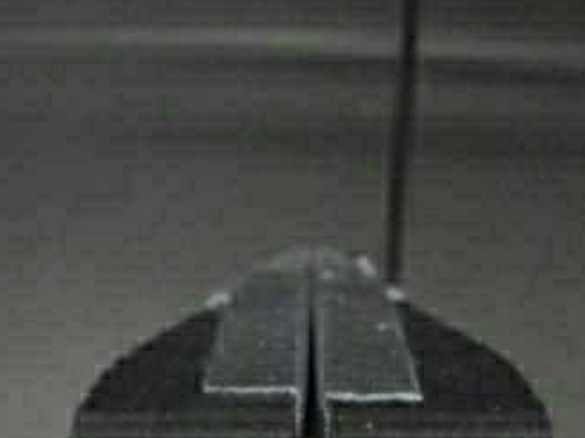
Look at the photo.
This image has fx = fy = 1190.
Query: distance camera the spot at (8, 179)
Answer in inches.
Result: around 36.3 in
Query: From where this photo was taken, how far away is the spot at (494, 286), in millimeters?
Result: around 995 mm
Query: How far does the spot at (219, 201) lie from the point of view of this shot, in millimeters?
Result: around 941 mm
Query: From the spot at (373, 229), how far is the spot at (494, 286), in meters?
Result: around 0.122 m
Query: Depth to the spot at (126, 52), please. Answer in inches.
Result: around 33.9 in
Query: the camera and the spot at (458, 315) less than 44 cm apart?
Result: no
